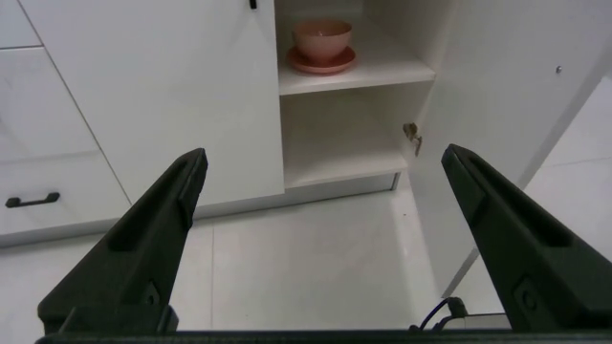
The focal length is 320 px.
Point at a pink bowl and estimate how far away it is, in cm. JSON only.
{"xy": [323, 47], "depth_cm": 69.3}
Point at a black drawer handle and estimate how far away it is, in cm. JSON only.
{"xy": [52, 200], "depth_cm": 69.0}
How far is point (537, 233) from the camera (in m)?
0.087
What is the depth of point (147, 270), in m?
0.080
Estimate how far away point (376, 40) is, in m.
0.851
